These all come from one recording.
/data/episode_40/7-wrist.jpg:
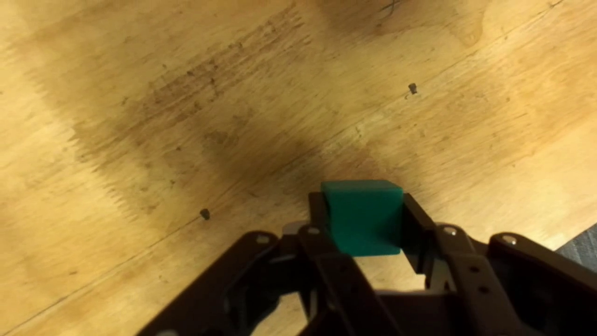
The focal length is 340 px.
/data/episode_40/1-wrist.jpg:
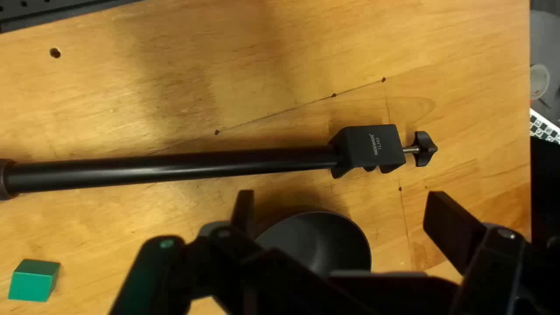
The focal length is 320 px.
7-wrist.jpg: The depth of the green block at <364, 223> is 15.3 cm.
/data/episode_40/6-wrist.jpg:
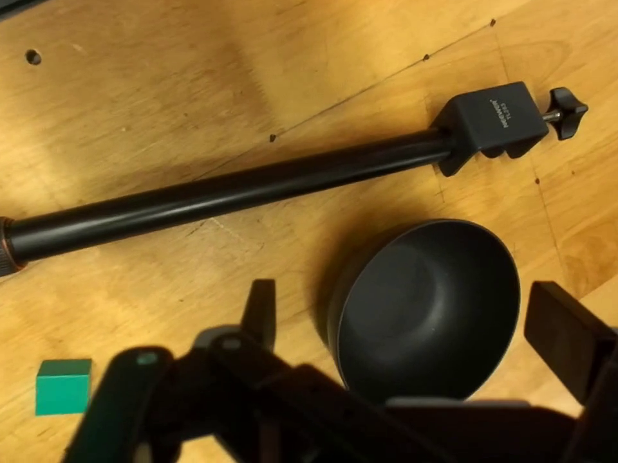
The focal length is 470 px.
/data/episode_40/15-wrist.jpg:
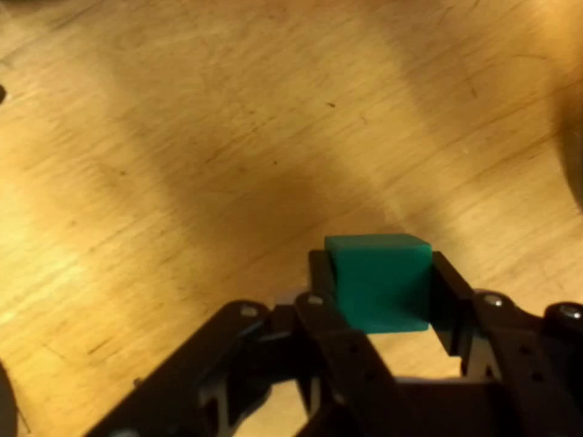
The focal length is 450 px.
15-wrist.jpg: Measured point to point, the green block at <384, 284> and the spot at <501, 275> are 9.5 cm apart.
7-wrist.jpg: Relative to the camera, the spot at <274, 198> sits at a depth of 19.8 cm.
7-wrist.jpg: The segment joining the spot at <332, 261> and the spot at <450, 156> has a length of 14.5 cm.
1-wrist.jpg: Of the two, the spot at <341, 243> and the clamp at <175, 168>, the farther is the spot at <341, 243>.
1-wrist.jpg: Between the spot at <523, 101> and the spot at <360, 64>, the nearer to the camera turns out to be the spot at <360, 64>.
